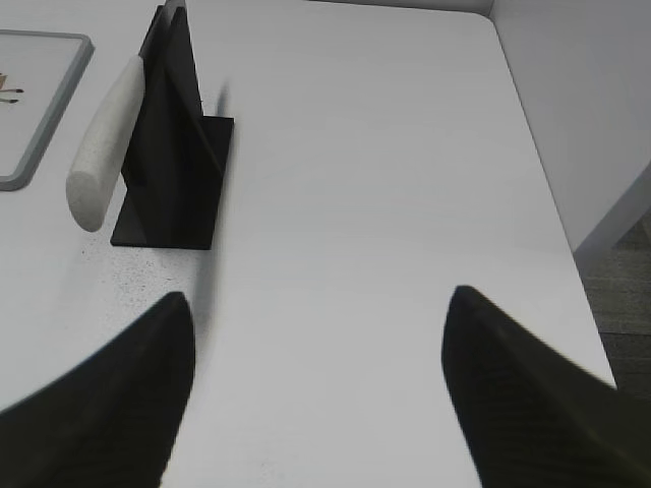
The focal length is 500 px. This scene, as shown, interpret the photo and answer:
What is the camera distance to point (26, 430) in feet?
0.223

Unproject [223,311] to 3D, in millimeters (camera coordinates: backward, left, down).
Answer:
(-370, 77, 64)

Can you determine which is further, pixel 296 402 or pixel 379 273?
pixel 379 273

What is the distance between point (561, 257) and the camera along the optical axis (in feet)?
1.387

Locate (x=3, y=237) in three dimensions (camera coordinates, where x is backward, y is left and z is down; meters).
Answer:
(-0.397, 0.256, 0.009)

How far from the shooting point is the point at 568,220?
440mm

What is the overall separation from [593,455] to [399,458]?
0.280 meters

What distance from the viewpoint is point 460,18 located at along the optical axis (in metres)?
0.633

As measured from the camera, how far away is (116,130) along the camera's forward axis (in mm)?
276

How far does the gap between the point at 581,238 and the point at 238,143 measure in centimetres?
31.5

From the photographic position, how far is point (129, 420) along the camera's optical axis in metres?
0.082

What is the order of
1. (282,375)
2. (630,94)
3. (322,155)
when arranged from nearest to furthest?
1. (282,375)
2. (630,94)
3. (322,155)

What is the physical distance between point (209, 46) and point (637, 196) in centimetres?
44.9

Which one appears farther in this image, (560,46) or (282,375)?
(560,46)

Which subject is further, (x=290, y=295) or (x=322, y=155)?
(x=322, y=155)

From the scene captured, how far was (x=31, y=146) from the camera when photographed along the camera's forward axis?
44.8 centimetres

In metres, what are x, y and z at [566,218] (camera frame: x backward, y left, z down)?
(-0.444, -0.211, -0.006)

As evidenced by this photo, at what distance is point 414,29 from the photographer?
61.1cm

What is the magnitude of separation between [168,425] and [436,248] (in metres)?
0.343

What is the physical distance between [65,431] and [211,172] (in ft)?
1.262

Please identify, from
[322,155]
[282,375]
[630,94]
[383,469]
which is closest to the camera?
[383,469]

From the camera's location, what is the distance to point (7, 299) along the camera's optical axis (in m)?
0.365

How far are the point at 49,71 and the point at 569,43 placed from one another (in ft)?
1.664
